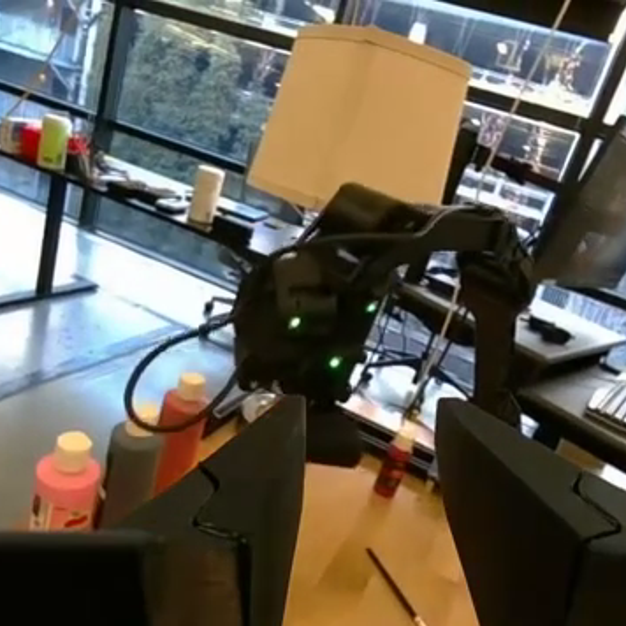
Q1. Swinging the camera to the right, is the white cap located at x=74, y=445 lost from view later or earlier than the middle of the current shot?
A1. earlier

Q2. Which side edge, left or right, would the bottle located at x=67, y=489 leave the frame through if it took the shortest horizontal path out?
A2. left

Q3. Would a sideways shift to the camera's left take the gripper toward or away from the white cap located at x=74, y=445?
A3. toward

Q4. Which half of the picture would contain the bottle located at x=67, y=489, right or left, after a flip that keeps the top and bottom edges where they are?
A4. right

